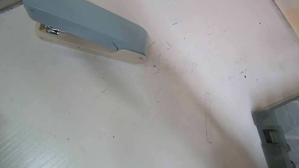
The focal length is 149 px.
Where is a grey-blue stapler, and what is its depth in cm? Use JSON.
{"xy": [86, 20], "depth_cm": 17.6}
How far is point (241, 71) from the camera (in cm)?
34.0
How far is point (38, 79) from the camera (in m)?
0.199
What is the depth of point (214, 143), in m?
0.281
